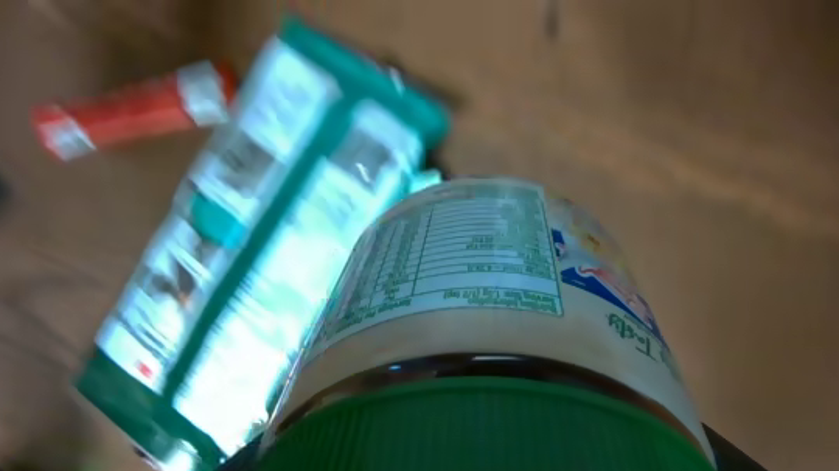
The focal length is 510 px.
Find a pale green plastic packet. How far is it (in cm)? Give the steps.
Pixel: (308, 163)
Edges: (135, 444), (372, 62)
Size in pixels = sqrt((372 - 135)**2 + (444 - 62)**2) = 450 px
Real size ~ 30.9 cm
Distance = focal length * real size / size in pixels = 510 * 30.9 / 450 = 35.0 cm
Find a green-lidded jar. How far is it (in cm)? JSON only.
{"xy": [487, 432], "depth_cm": 5.5}
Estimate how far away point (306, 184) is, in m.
0.320
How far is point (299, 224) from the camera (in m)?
0.320
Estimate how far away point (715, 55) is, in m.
0.315
